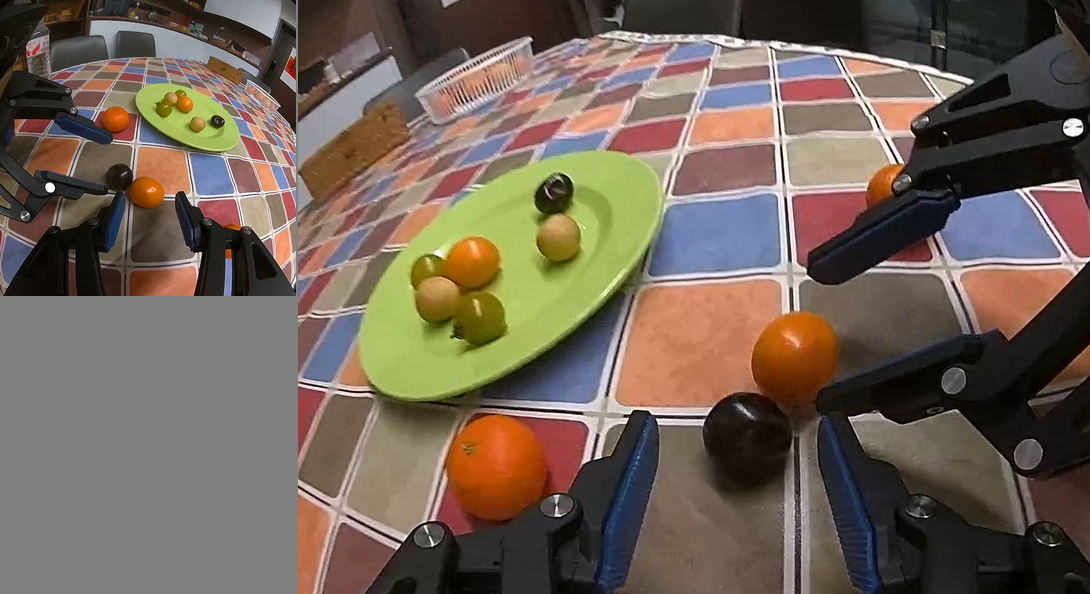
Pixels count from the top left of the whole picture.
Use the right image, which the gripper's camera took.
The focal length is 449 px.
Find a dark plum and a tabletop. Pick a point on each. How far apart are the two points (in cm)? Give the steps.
Dark plum: at (747, 437), depth ≈ 13.6 cm
Tabletop: at (699, 543), depth ≈ 13.3 cm
Difference in the image plane ≈ 4.0 cm
Depth difference = 13.6 - 13.3 = 0.3 cm
Distance = √(difference in the image plane² + depth difference²) = √(4.0² + 0.3²) = 4.0 cm
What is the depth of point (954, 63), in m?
1.11
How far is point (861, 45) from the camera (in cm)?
132.8
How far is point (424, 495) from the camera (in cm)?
15.3
